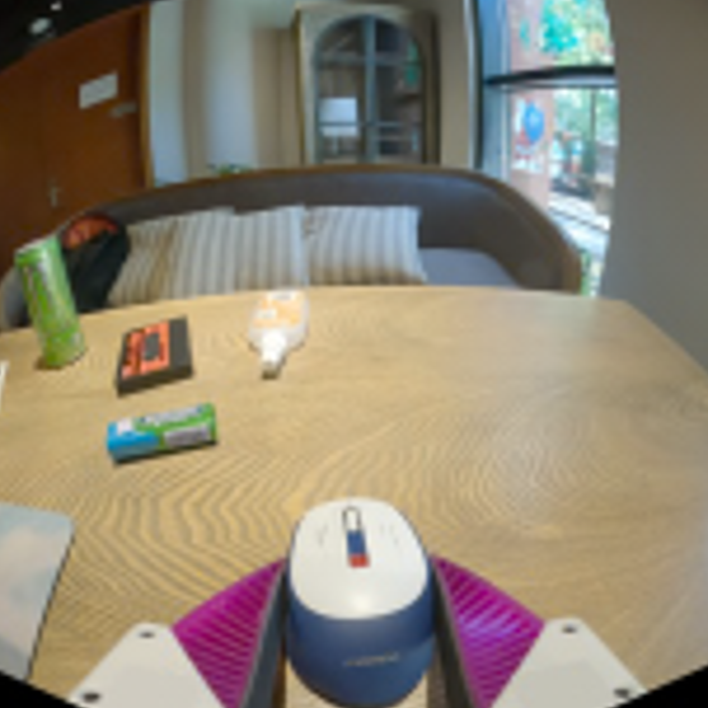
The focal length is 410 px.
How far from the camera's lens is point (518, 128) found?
1.699 m

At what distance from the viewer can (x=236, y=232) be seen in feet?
3.962

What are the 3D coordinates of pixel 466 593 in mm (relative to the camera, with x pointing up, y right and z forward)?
(-78, 38, 116)

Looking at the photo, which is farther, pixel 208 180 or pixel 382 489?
pixel 208 180

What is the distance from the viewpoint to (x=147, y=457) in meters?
0.283

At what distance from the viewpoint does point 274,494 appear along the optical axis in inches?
9.98

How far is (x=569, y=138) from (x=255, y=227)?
1320 mm

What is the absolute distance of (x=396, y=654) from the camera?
0.351 feet

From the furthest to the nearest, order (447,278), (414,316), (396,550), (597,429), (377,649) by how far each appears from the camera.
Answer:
(447,278)
(414,316)
(597,429)
(396,550)
(377,649)

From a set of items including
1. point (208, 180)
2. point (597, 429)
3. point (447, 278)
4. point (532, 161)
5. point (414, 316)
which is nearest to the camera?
point (597, 429)

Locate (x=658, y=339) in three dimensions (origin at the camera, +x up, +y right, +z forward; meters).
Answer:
(0.036, 0.418, 0.448)

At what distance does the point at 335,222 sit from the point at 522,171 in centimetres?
113.7

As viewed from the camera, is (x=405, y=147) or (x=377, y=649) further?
(x=405, y=147)

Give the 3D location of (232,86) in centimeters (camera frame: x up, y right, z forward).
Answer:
(178.7, -76.8, 216.0)

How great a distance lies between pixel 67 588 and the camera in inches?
6.91

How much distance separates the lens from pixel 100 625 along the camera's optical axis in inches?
6.26

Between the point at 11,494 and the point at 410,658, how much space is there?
33.7cm

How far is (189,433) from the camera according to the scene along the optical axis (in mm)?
280

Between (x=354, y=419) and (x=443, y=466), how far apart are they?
0.082 metres

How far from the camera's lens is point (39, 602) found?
15.8 cm

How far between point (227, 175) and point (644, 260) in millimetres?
1370

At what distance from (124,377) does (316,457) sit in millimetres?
214

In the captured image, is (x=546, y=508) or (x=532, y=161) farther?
(x=532, y=161)
